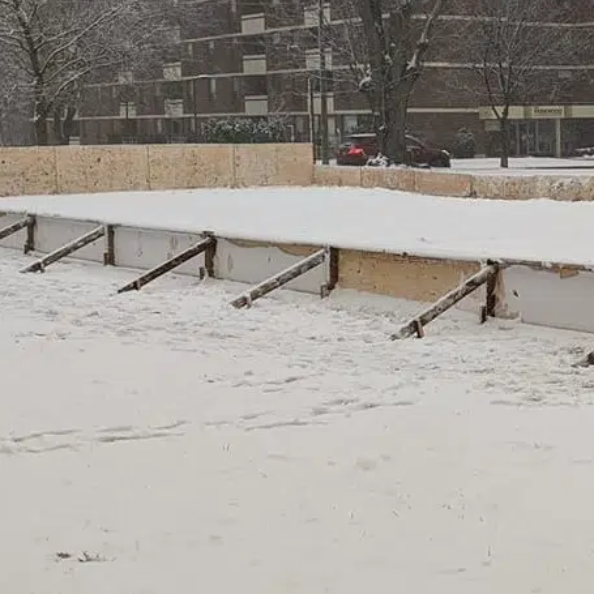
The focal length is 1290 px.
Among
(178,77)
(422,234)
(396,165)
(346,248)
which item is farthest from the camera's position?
(178,77)

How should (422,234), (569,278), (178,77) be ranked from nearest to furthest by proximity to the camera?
1. (569,278)
2. (422,234)
3. (178,77)

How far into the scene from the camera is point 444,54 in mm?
57498

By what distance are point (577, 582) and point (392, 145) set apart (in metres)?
29.0

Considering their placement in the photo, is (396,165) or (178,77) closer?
(396,165)

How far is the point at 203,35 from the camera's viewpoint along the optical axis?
72.9 meters

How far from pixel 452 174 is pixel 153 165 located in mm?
6739

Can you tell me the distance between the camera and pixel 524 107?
58.7 m

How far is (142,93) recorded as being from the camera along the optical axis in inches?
3035

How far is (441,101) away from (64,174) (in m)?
36.2

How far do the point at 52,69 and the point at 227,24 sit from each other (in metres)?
25.0

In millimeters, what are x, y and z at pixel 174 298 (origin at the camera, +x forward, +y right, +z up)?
(12822, -1187, -6)

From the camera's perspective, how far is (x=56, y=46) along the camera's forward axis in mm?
47364

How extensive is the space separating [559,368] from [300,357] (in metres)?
1.95

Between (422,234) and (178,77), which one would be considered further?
(178,77)

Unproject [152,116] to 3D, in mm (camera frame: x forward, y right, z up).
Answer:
(77797, -8583, 10751)

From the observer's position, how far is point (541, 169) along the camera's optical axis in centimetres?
4616

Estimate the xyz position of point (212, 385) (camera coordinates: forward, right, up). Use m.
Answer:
(8.71, -0.56, -0.58)

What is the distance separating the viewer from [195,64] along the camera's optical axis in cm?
7375

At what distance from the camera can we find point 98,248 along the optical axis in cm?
1646

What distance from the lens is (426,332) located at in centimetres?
1055

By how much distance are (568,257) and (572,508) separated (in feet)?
17.5

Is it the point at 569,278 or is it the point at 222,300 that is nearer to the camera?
the point at 569,278
